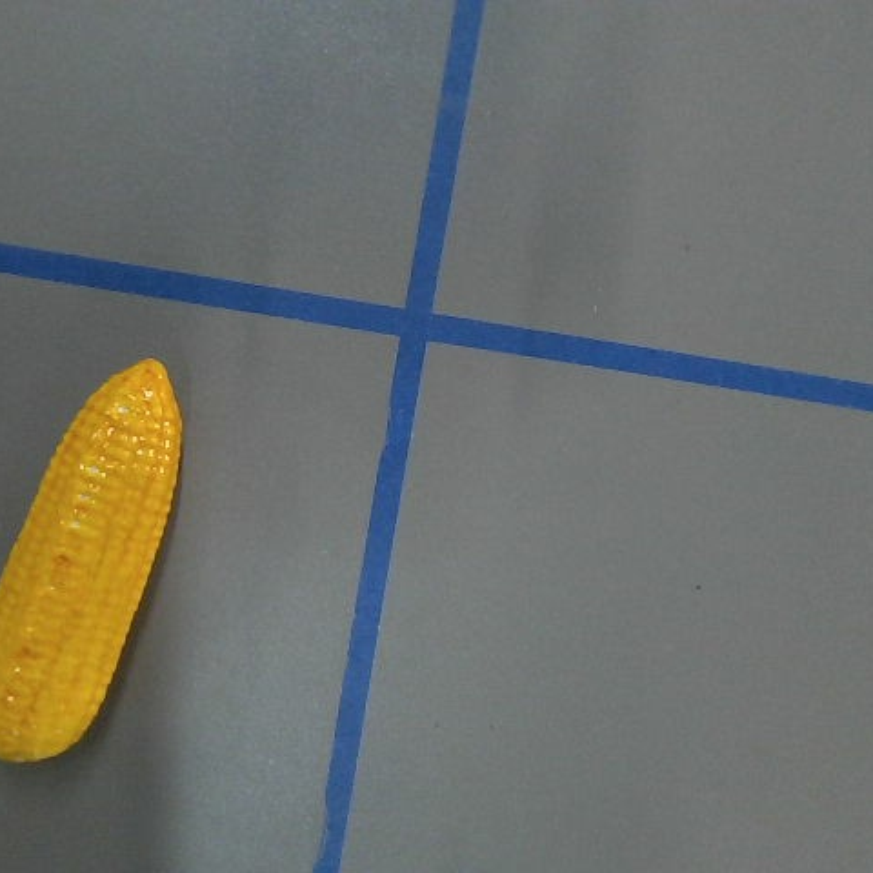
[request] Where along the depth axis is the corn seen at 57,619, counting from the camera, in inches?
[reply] about 10.3 inches
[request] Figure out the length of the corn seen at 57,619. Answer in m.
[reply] about 0.134 meters
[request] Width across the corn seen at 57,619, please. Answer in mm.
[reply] about 42 millimeters
